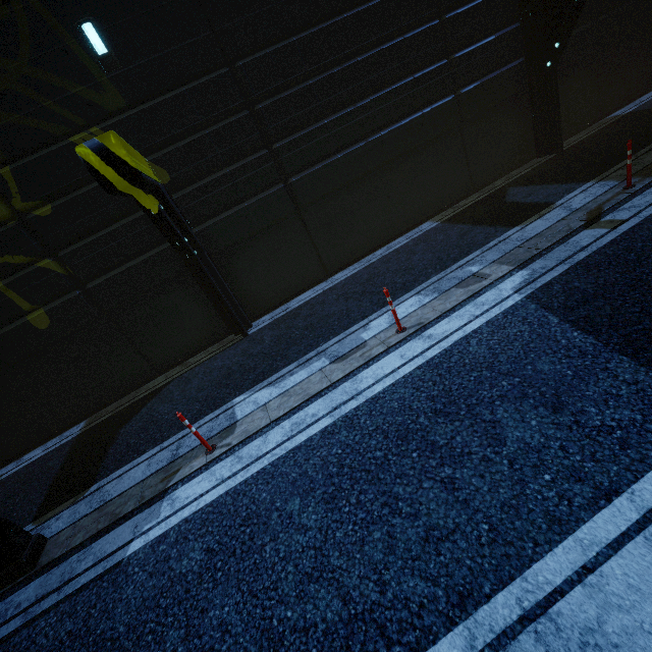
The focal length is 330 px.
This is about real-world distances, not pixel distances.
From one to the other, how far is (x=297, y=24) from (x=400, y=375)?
9018mm

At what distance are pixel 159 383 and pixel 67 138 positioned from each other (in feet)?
20.8

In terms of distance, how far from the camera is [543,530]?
288 centimetres

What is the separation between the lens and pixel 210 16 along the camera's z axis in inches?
297

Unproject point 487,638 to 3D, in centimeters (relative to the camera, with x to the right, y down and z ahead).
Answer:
(123, 238, 248)

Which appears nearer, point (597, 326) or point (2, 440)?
point (597, 326)

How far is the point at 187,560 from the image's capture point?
4.13m

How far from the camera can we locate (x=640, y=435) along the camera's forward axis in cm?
316

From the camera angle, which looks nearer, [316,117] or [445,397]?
[445,397]

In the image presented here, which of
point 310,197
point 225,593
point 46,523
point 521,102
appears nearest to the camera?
point 225,593

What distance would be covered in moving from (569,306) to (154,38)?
10065mm

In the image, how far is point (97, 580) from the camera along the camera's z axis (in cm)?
448

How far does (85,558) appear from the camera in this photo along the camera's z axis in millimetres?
4906

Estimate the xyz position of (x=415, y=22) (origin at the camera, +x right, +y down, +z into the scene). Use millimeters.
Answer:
(2435, -8280, 8906)

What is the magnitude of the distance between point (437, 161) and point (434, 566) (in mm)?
11046

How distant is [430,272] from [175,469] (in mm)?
6732

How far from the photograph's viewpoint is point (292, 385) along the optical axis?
6410mm

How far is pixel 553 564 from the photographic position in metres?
2.66

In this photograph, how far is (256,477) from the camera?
15.8 feet

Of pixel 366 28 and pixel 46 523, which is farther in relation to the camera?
pixel 366 28

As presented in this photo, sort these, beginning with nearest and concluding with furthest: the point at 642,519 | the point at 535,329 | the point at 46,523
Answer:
1. the point at 642,519
2. the point at 535,329
3. the point at 46,523

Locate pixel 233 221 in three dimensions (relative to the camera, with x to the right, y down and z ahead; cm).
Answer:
(-253, -286, 893)

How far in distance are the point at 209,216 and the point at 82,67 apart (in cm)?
383
